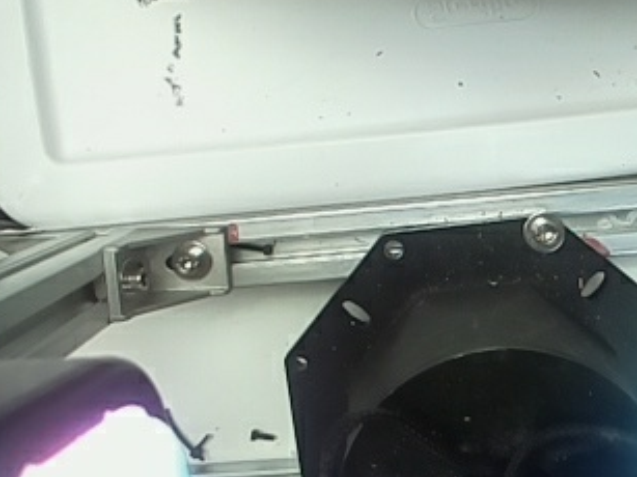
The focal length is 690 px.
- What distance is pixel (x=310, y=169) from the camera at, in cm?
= 29.2
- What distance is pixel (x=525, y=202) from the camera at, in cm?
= 28.2
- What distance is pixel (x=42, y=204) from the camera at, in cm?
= 31.2
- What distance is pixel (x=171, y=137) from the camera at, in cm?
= 30.3
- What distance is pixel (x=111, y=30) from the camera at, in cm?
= 30.3
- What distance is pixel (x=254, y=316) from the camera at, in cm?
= 31.2
